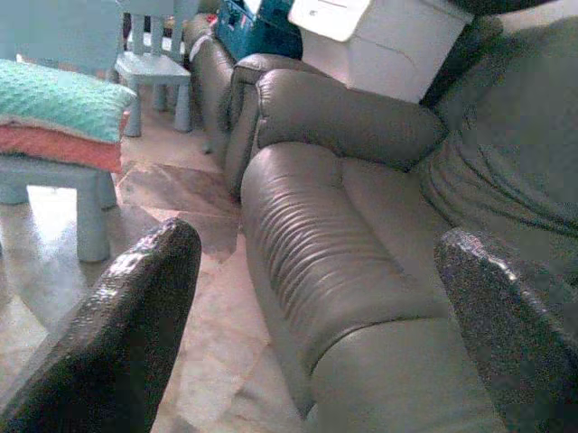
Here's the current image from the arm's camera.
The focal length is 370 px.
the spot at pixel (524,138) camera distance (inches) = 36.0
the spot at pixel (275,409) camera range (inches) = 34.4
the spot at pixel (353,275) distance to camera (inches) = 25.4
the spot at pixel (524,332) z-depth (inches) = 2.7
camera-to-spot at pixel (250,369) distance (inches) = 37.0
